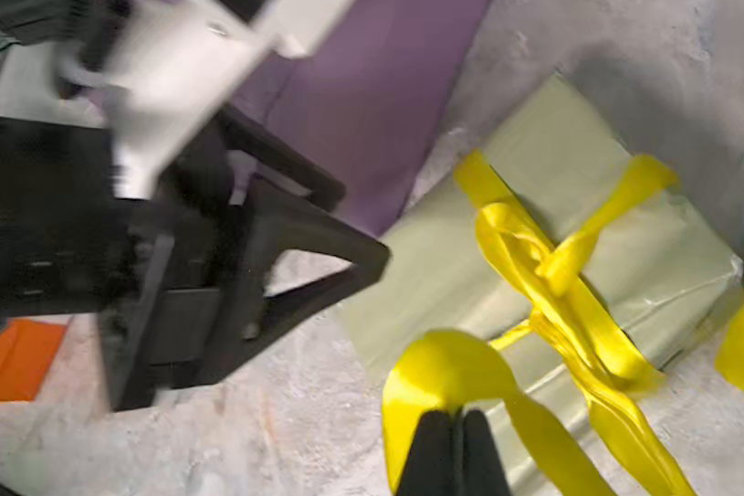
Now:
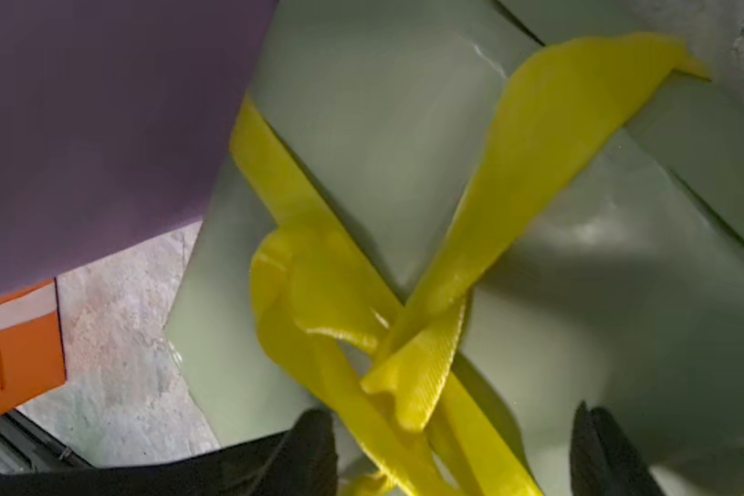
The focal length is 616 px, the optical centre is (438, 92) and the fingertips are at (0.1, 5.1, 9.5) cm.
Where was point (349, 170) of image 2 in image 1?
[536, 186]
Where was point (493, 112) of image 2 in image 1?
[617, 173]
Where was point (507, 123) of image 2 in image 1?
[625, 176]
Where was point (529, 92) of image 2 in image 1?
[635, 167]
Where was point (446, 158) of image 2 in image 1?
[592, 189]
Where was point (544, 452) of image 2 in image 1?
[619, 304]
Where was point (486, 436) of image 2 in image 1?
[588, 299]
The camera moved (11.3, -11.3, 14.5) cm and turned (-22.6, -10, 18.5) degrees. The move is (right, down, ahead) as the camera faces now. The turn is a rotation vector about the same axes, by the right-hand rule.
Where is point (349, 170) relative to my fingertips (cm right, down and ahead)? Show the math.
Match in image 1: (536, 186)
Lens distortion: small
With the camera's turn undone = (536, 186) rotated by (22.6, 10, -18.5) degrees = (641, -117)
Shift in x = 641 - 349 = 292 px
Pixels from centre = 641 - 438 = 203 px
Depth = (focal length × move right - pixels from centre × move ahead) / shift = (616 × 11.3 - 203 × 14.5) / 292 = (6960.8 - 2943.5) / 292 = 4017.3 / 292 = 13.8 cm
Right of the camera = (x - centre x) × depth / focal length = (349 - 438) × 13.8 / 616 = -2.0 cm
Down from the camera = (y - centre y) × depth / focal length = (170 - 92) × 13.8 / 616 = 1.7 cm
From the fingertips = (right, down, depth) - fingertips = (-2.0, 1.7, 13.8) - (0.1, 5.1, 9.5) = (-2.1, -3.4, 4.3) cm
Between the fingers? no
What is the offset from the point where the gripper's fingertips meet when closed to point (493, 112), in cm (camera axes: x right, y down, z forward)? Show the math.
Match in image 1: (617, 173)
Lens distortion: small
With the camera's turn undone = (617, 173) rotated by (22.6, 10, -18.5) degrees = (729, -163)
Shift in y = -163 - 112 = -275 px
Pixels from centre = -163 - 92 = -255 px
Depth = (focal length × move down - pixels from centre × move ahead) / shift = (616 × (-11.3) - (-255) × 14.5) / (-275) = (-6960.8 - (-3697.5)) / (-275) = -3263.3 / (-275) = 11.9 cm
Right of the camera = (x - centre x) × depth / focal length = (493 - 438) × 11.9 / 616 = 1.1 cm
Down from the camera = (y - centre y) × depth / focal length = (112 - 92) × 11.9 / 616 = 0.4 cm
From the fingertips = (right, down, depth) - fingertips = (1.1, 0.4, 11.9) - (0.1, 5.1, 9.5) = (1.0, -4.7, 2.4) cm
Between the fingers? no
